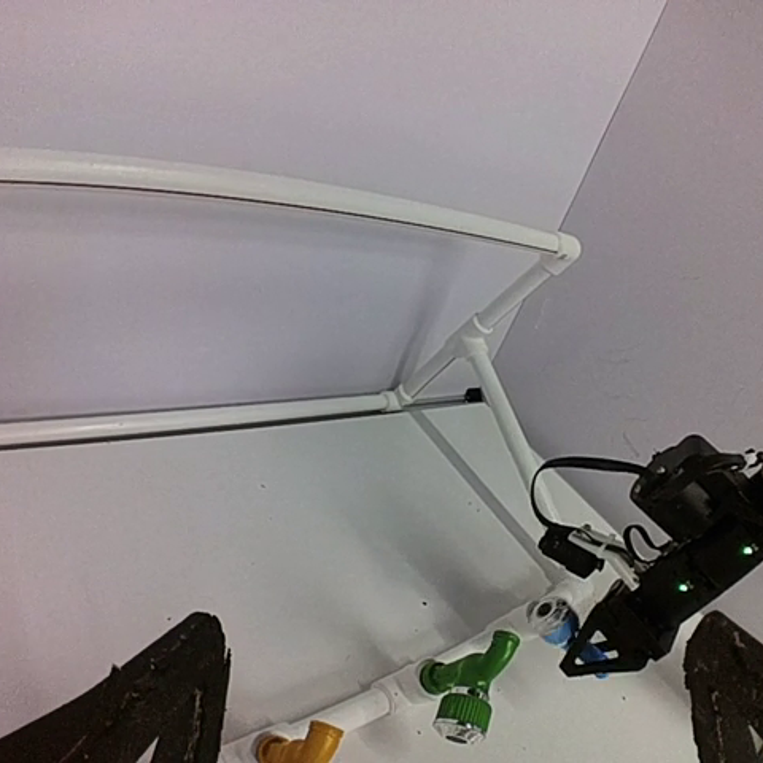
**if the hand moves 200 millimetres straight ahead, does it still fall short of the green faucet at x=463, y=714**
No.

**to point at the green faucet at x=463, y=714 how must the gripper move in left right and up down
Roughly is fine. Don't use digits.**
Right: one millimetre; down: two hundred sixty-two millimetres.

